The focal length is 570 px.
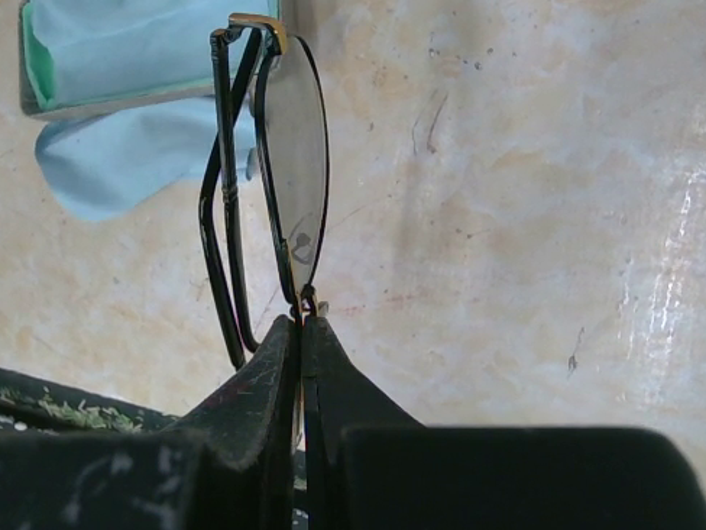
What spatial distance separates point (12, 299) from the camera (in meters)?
0.38

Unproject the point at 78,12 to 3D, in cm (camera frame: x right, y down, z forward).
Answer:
(-13.9, -12.8, 27.4)

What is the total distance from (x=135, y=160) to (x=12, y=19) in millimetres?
120

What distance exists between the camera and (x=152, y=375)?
1.172ft

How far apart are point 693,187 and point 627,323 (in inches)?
2.50

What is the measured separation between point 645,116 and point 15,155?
351 millimetres

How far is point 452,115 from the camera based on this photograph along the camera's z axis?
0.26 metres

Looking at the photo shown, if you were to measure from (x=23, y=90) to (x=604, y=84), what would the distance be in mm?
290

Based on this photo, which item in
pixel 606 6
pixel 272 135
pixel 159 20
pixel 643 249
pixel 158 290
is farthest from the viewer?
pixel 158 290

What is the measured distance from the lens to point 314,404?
0.09 m

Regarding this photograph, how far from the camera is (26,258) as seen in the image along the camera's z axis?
14.40 inches

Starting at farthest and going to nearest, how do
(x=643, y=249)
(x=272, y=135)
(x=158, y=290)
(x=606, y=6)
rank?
(x=158, y=290), (x=643, y=249), (x=606, y=6), (x=272, y=135)

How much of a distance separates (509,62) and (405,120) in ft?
0.17

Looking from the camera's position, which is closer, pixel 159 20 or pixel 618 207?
pixel 618 207

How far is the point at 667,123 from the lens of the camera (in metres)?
0.23

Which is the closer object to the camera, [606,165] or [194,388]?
[606,165]

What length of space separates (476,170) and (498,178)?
0.034ft

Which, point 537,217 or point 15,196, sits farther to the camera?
point 15,196

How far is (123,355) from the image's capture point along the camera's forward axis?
14.19 inches

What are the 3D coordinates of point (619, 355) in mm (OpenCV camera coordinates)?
(120, 40, 262)

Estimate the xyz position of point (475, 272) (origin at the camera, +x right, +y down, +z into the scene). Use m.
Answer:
(0.057, 0.004, 0.272)

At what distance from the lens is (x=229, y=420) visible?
0.263ft

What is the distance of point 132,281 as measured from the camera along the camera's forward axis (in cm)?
34.1
